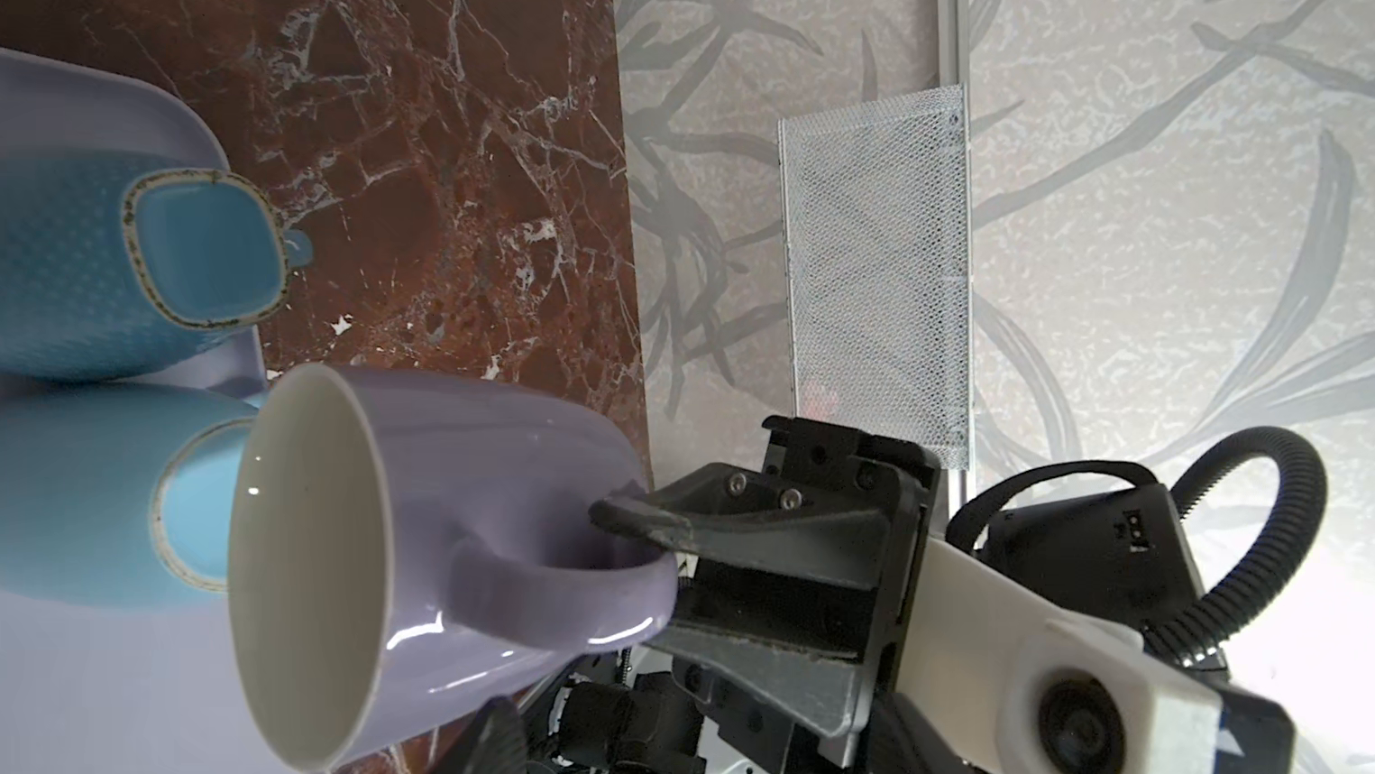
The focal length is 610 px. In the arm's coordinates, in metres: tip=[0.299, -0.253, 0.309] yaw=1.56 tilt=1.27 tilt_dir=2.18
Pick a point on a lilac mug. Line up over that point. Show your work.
Lilac mug: at (426, 572)
Going straight down, the gripper lands at: (379, 681)
Gap right in the image: about 0.005 m
Gap up in the image: about 0.018 m
Image right, in the arm's axes = (cos(yaw), sin(yaw)) = (cos(1.56), sin(1.56)) = (0.011, 1.000)
Image up, in the arm's axes = (-sin(yaw), cos(yaw)) = (-1.000, 0.011)
Move = gap right * image right + gap up * image up = 0.005 * (0.011, 1.000) + 0.018 * (-1.000, 0.011) = (-0.018, 0.005) m
Target = tip + move = (0.299, -0.253) + (-0.018, 0.005) = (0.281, -0.248) m
Distance to move = sqrt((-0.018)^2 + 0.005^2) = 0.019 m
Lined up already (within 0.02 m)? 0.019 < 0.02, so yes
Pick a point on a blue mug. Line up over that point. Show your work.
Blue mug: at (71, 263)
Going straight down, the gripper lands at: (379, 681)
Gap right in the image: about 0.009 m (measured parallel to the ground, though from here the point appears left of the landing spot)
Gap up in the image: about 0.096 m
Image right, in the arm's axes = (cos(yaw), sin(yaw)) = (cos(1.56), sin(1.56)) = (0.011, 1.000)
Image up, in the arm's axes = (-sin(yaw), cos(yaw)) = (-1.000, 0.011)
Move = gap right * image right + gap up * image up = 0.009 * (0.011, 1.000) + 0.096 * (-1.000, 0.011) = (-0.096, 0.010) m
Target = tip + move = (0.299, -0.253) + (-0.096, 0.010) = (0.203, -0.243) m
Distance to move = sqrt((-0.096)^2 + 0.010^2) = 0.097 m
Lined up already (within 0.02 m)? 0.097 >= 0.02, so no
